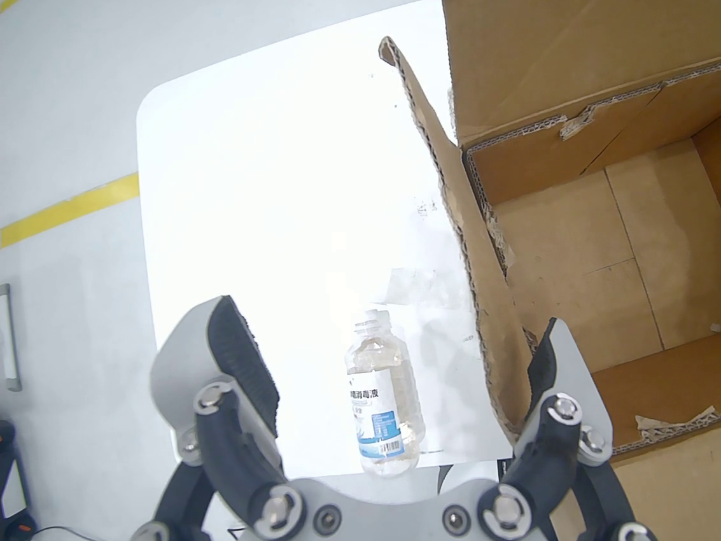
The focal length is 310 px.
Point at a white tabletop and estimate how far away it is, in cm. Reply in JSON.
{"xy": [256, 189], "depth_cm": 40.2}
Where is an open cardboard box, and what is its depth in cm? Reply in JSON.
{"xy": [668, 253], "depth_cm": 32.9}
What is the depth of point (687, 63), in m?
0.180
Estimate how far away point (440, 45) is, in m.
0.370
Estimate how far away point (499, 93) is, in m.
0.184
